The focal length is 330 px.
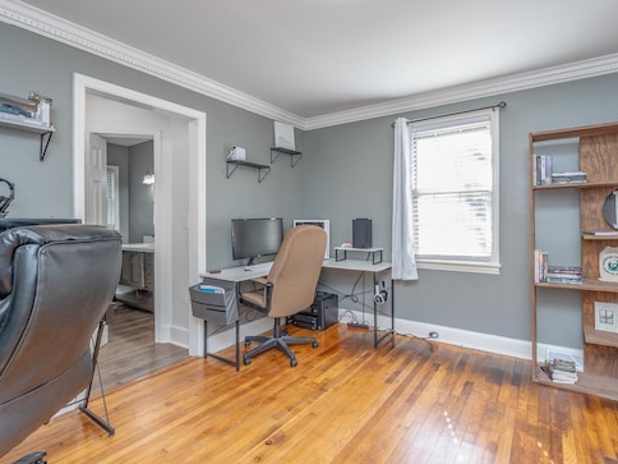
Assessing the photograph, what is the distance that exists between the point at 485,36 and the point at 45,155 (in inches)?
115

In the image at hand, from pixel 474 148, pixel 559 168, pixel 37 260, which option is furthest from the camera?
pixel 474 148

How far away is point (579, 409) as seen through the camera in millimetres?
1976

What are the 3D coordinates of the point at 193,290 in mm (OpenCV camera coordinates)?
(-956, 487, 2915)

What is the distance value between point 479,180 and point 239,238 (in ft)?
7.59

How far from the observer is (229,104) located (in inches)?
128

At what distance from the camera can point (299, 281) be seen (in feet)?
9.28

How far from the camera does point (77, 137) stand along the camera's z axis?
227 centimetres

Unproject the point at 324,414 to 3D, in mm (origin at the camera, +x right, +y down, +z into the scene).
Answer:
(112, 1118, 2072)

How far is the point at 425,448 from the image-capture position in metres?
1.73

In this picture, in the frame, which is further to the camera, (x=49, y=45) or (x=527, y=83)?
(x=527, y=83)

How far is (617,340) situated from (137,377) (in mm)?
3499

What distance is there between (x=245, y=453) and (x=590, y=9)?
3.14 meters

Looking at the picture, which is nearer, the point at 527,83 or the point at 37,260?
the point at 37,260

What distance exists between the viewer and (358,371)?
263 centimetres

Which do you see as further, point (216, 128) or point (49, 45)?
point (216, 128)

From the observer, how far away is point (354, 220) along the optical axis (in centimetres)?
363

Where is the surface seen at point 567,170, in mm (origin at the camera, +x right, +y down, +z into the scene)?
(2084, -496, 2438)

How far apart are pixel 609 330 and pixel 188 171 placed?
3723 millimetres

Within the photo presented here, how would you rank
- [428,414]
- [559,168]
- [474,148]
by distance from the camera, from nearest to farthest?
1. [428,414]
2. [559,168]
3. [474,148]

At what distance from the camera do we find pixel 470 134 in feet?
9.61

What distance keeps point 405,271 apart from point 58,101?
299 centimetres

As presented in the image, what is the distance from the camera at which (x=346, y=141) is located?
3784 millimetres
